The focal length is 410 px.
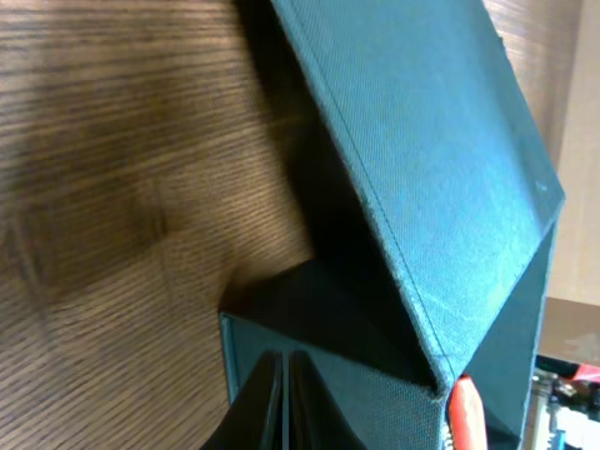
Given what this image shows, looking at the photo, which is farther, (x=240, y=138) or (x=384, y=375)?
(x=240, y=138)

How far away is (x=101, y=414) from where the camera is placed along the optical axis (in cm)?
11.5

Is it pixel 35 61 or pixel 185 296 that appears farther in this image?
pixel 185 296

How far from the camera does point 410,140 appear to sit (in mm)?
117

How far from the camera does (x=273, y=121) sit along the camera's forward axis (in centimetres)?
15.2

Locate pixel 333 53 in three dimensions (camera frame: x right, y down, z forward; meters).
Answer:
(0.008, -0.043, 0.102)

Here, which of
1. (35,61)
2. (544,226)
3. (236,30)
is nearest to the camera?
(35,61)

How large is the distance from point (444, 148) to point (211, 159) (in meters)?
0.07

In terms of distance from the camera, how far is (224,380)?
153 millimetres

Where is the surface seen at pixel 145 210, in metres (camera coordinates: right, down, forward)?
(-0.045, -0.004, 0.117)

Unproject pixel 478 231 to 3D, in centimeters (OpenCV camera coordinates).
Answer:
(5.6, 0.2, 13.0)

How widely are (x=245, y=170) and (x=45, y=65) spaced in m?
0.07

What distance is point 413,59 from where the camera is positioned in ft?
0.45

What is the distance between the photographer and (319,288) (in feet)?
0.51

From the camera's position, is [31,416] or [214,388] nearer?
[31,416]

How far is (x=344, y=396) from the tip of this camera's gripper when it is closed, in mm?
29

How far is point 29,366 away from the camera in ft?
0.32

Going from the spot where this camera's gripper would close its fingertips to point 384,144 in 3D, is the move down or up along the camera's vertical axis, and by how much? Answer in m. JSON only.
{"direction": "up", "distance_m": 0.055}

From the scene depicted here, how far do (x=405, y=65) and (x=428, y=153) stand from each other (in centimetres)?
3.1

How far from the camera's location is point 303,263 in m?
0.18

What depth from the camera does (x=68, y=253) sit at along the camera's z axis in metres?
0.10

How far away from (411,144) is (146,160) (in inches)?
2.97

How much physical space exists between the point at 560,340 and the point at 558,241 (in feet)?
0.66

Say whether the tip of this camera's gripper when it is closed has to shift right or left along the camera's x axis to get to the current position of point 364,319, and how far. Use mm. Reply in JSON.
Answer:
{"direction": "right", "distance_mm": 24}

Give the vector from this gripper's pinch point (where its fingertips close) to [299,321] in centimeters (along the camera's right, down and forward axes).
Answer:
(0.3, -0.2, 3.7)

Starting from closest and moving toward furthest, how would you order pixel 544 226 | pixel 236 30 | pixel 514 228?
1. pixel 236 30
2. pixel 514 228
3. pixel 544 226

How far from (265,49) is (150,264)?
3.31 inches
